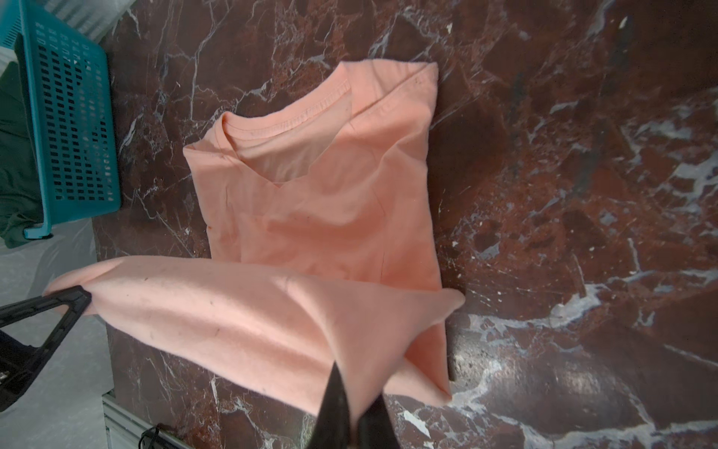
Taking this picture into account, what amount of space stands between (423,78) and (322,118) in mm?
102

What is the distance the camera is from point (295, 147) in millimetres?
275

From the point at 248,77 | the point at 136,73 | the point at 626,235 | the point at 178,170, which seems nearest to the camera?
the point at 626,235

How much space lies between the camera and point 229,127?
0.319 m

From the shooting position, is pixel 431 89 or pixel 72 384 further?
pixel 72 384

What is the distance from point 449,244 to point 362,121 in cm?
12.5

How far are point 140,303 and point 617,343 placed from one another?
13.57 inches

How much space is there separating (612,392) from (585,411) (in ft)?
0.071

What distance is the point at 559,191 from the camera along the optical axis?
0.172 metres

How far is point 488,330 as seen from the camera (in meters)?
0.200

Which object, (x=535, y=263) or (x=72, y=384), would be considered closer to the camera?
(x=535, y=263)

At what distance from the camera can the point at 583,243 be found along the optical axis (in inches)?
6.63

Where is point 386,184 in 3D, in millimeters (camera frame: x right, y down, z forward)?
(31, -34, 217)

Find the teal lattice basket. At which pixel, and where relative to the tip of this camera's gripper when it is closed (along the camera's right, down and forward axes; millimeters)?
[74,128], offset (-454, -202, 322)

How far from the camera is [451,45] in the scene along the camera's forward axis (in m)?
0.197

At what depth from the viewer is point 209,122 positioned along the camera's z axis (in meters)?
0.343

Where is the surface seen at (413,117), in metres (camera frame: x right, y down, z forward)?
(0.051, -0.082, 0.204)

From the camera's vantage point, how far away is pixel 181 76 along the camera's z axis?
1.200 ft
